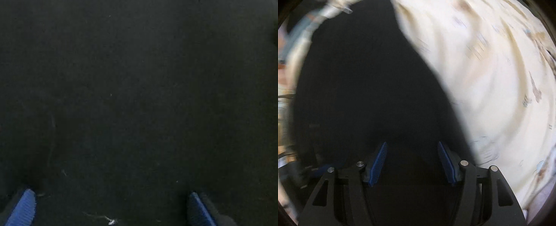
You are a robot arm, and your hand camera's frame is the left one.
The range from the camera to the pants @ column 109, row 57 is 11.4 centimetres.
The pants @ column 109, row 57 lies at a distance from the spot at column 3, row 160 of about 7.2 centimetres.
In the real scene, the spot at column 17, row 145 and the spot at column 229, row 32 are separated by 13.9 centimetres, point to point.
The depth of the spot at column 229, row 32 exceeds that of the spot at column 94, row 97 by 2.9 centimetres.
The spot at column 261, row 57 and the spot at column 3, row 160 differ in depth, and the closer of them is the spot at column 3, row 160.
